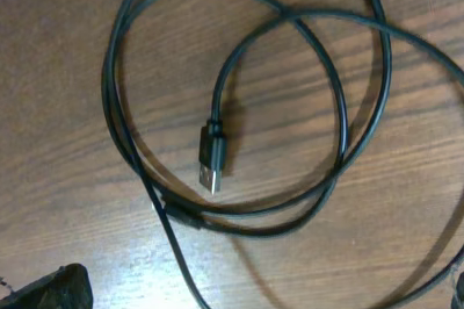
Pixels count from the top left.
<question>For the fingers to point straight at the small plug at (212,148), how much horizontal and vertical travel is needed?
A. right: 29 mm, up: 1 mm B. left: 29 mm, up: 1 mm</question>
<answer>B</answer>
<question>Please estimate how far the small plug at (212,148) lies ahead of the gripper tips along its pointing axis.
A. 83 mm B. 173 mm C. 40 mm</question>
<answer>A</answer>
